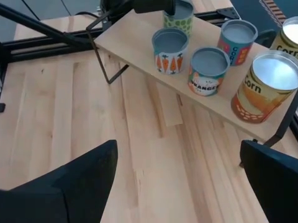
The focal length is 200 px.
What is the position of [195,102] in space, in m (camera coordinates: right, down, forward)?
(0.085, -0.015, 0.365)

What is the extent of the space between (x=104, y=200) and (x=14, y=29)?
2.681ft

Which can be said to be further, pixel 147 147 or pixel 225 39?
pixel 147 147

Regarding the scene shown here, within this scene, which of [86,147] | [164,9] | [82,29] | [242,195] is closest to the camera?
[164,9]

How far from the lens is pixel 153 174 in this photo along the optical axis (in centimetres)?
44.3

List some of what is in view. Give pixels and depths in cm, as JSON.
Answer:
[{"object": "blue can", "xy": [238, 41], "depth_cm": 34.4}, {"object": "green can", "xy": [179, 17], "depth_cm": 38.7}, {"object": "shelf", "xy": [133, 42], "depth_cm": 43.8}, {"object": "carrot can", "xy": [170, 51], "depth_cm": 35.0}]

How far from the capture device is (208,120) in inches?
19.58

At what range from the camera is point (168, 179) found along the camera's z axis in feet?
1.428

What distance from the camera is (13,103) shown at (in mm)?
565

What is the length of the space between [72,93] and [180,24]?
34.2 cm

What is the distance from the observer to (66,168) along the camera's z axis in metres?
0.075

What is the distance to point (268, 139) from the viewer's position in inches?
11.85

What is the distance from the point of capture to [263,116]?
301 mm

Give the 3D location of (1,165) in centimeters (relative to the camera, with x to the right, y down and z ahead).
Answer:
(-33.4, 12.2, 48.1)

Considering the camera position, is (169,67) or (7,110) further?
(7,110)

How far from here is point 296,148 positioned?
0.445 metres

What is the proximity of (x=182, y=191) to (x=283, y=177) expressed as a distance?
1.241ft

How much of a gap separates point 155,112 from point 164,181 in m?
0.172
